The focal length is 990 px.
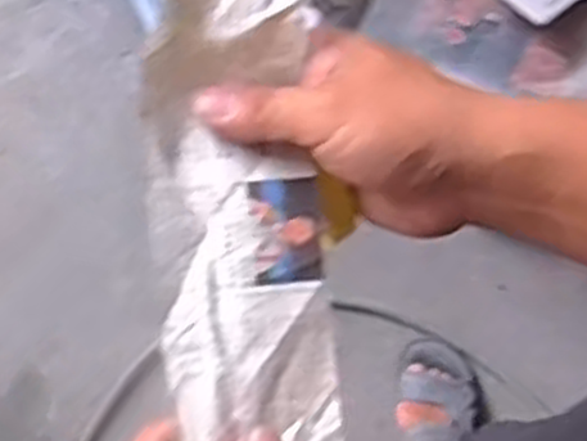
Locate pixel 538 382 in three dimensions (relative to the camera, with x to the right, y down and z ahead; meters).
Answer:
(0.332, 0.219, 1.372)

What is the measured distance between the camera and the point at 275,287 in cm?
40.4

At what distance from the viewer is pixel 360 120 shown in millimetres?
377

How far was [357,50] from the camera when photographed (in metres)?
0.401

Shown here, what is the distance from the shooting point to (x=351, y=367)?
1345mm

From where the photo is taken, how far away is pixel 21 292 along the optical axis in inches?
55.09

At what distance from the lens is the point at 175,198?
40.2 centimetres

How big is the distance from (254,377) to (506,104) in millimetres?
146

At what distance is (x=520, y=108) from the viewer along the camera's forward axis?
0.383 metres

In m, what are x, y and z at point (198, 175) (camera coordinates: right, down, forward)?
(-0.039, -0.019, 0.407)

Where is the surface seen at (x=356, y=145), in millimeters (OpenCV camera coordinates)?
(24, -28, 377)

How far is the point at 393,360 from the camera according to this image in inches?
53.42

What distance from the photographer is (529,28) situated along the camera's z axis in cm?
107.3
